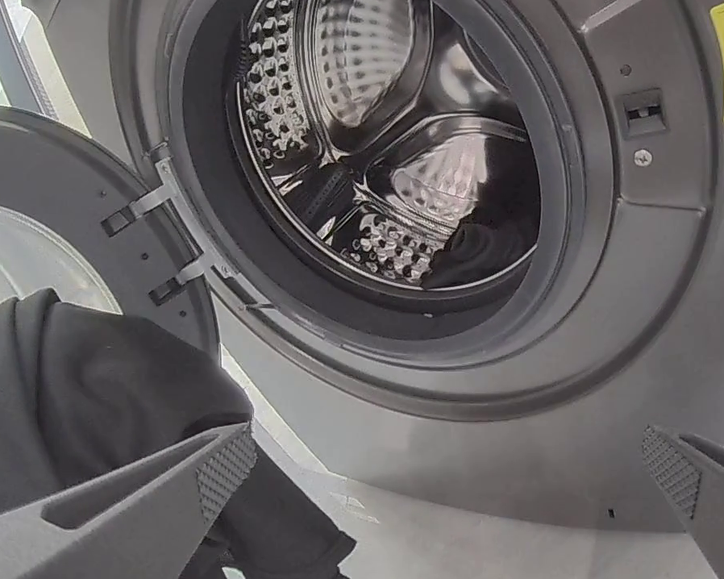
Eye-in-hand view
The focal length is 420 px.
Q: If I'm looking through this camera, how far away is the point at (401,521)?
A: 52.1 centimeters
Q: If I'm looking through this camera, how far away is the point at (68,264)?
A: 35.5 centimeters
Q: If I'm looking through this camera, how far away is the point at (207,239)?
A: 39.8 centimeters
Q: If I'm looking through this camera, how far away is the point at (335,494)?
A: 59.9 centimeters
